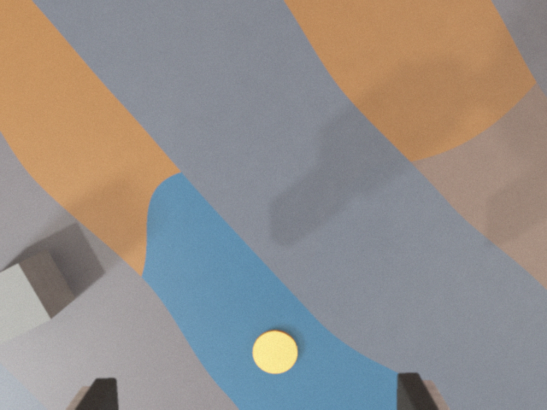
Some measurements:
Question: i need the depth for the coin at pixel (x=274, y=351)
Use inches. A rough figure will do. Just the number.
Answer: 9

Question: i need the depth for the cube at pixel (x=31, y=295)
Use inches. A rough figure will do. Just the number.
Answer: 8

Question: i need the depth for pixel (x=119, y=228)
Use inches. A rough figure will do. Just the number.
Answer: 8

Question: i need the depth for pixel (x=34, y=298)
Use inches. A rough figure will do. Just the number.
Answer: 8

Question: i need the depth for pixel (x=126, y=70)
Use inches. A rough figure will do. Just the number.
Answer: 8

